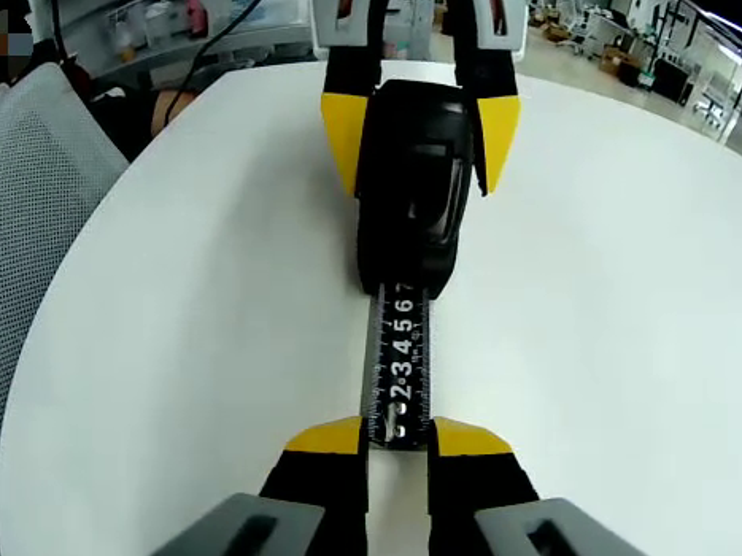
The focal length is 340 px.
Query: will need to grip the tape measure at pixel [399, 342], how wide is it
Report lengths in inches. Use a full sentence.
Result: The physical width of the tape measure at pixel [399, 342] comes out to 0.9in.
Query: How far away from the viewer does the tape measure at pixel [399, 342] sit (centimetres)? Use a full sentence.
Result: From where the picture was taken, the tape measure at pixel [399, 342] is about 13.4cm away.
